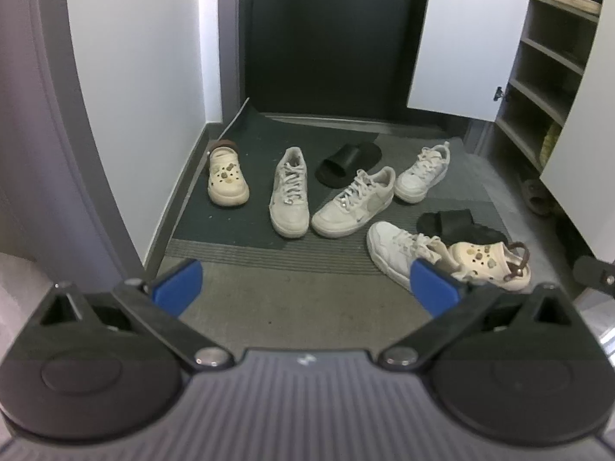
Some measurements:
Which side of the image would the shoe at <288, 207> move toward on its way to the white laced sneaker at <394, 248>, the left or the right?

Right

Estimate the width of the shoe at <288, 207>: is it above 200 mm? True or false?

False

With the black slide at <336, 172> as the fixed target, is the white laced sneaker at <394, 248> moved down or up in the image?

Up

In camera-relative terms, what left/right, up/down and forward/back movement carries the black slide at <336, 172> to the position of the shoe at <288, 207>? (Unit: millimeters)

136 mm to the left, 95 mm down, 192 mm back

